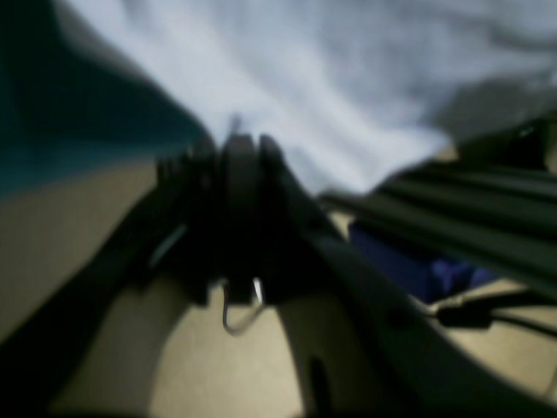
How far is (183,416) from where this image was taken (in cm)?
110.6

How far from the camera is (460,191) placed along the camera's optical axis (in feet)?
1.048

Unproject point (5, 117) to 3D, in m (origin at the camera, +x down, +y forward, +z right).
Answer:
(-0.036, 0.144, -0.107)

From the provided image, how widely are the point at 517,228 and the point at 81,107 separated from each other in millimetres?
269

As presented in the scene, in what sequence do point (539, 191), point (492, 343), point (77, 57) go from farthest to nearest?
point (492, 343) → point (539, 191) → point (77, 57)

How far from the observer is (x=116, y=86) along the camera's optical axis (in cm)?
15.7

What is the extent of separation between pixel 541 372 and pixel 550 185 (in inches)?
60.08

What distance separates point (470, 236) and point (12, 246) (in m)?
0.942

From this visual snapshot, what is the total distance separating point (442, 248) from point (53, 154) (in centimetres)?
30.2

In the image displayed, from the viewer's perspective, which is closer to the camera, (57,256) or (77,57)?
(77,57)

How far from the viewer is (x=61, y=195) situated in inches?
34.87

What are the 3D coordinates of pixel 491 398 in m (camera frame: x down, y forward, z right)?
(0.024, 0.053, 0.026)

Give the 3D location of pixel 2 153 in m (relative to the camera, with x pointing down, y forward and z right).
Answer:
(-0.022, 0.146, -0.110)

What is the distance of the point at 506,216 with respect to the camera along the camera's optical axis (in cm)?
28.3

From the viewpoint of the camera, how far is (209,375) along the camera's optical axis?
111.1 centimetres

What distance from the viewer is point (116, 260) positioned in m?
0.069

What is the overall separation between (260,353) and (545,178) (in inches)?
39.33

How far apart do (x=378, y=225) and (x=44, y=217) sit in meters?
0.798

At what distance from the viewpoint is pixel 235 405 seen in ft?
3.813

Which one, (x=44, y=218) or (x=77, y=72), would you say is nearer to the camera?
(x=77, y=72)

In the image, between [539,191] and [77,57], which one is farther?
[539,191]

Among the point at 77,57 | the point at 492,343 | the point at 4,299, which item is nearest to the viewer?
the point at 77,57

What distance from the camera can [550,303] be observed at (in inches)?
11.09
